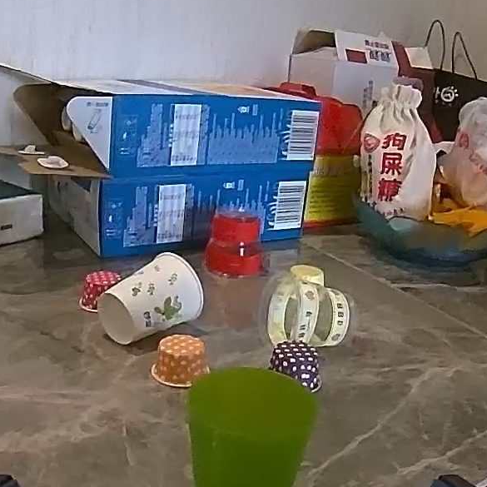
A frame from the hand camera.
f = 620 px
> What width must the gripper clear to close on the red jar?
About 62 millimetres
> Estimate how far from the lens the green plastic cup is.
About 318 millimetres
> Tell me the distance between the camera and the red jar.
About 696 millimetres
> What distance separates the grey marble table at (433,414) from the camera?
About 480 millimetres
